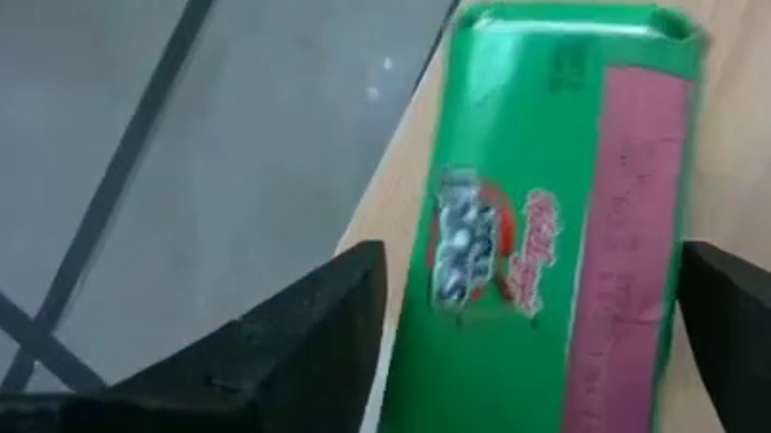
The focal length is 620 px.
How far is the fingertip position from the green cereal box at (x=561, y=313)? about 0.9 inches
